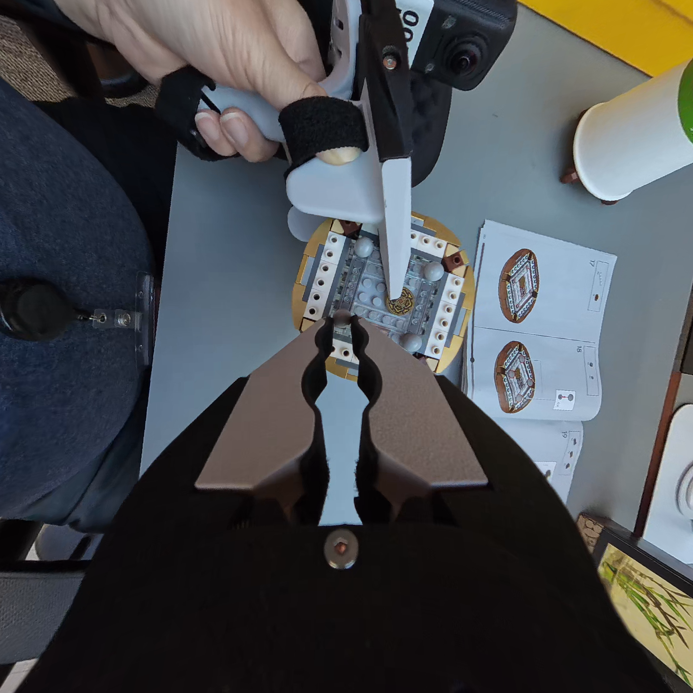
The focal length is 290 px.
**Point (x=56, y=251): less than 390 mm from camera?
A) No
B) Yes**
B)

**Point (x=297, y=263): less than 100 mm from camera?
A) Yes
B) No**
B)

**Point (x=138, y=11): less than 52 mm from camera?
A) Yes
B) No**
B)

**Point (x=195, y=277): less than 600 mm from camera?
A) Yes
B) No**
A)

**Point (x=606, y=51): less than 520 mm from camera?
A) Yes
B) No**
A)

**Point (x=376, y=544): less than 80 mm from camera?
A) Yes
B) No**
A)

